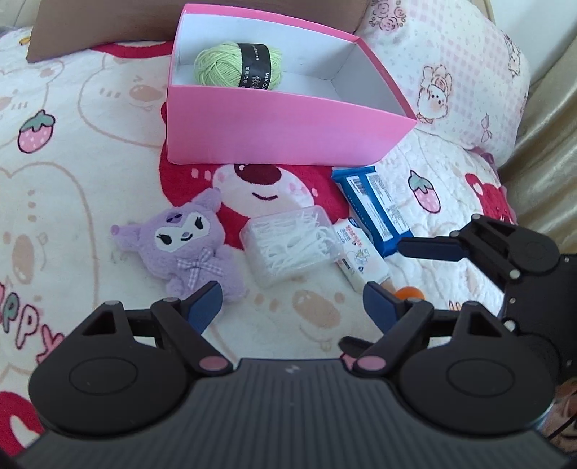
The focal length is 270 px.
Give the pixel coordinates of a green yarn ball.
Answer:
(238, 64)

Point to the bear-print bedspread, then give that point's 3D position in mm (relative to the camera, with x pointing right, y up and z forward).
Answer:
[89, 151], at (-225, 79, 232)

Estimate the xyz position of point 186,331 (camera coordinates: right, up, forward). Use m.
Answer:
(-0.032, -0.034, 0.075)

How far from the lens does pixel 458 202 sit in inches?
16.94

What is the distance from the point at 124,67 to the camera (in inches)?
11.80

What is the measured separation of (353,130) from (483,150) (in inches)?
20.46

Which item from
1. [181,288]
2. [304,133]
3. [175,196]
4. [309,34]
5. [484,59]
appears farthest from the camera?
[484,59]

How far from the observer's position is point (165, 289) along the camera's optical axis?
0.670ft

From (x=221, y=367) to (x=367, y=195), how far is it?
0.298 m

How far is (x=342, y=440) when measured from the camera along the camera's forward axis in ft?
0.120

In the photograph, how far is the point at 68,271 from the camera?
17.3 cm

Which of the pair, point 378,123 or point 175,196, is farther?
point 378,123

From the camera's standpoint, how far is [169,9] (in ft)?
0.957

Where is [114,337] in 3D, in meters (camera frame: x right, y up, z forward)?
(-0.051, -0.033, 0.060)

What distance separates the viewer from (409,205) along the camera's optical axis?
1.225ft

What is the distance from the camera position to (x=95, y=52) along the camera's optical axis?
0.288 meters

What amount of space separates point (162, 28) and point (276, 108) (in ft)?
1.018

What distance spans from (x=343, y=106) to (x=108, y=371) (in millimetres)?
264

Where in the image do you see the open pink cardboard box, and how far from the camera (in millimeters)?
(273,133), 263 millimeters

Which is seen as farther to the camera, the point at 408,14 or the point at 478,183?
the point at 478,183
